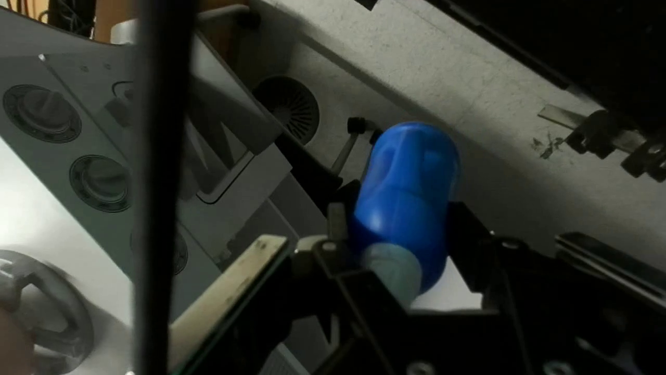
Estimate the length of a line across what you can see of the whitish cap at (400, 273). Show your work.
True size ≈ 2.3 cm
Edges: (372, 245), (419, 292)
Apparent size = √((419 - 372)² + (292 - 245)²) = 66 px
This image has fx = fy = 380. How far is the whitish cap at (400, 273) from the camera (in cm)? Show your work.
Distance = focal length · true size / apparent size = 380 · 2.3 / 66 = 13.2 cm
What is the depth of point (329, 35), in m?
1.08
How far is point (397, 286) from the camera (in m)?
0.13
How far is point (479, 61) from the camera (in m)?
1.03
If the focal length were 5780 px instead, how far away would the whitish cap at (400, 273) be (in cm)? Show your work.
Distance = focal length · true size / apparent size = 5780 · 2.3 / 66 = 201.4 cm
